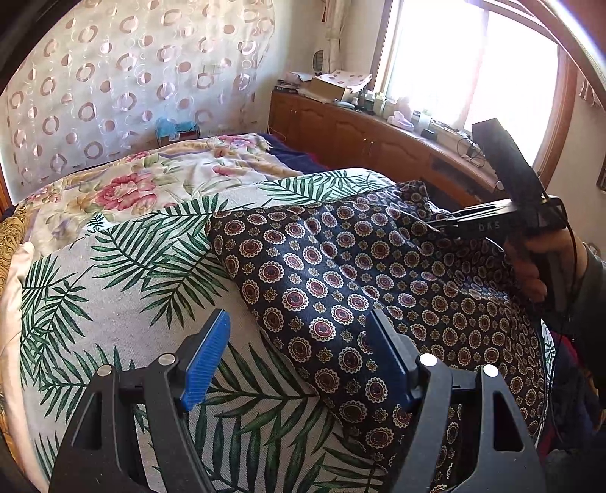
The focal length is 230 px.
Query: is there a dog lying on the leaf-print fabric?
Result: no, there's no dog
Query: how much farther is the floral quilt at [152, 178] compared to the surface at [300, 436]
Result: 632mm
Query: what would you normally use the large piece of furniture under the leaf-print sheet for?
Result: it's normally used for sleeping or resting on.
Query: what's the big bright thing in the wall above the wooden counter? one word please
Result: window
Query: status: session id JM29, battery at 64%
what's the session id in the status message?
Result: it's JM29
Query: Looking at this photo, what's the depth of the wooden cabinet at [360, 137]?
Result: 1297mm
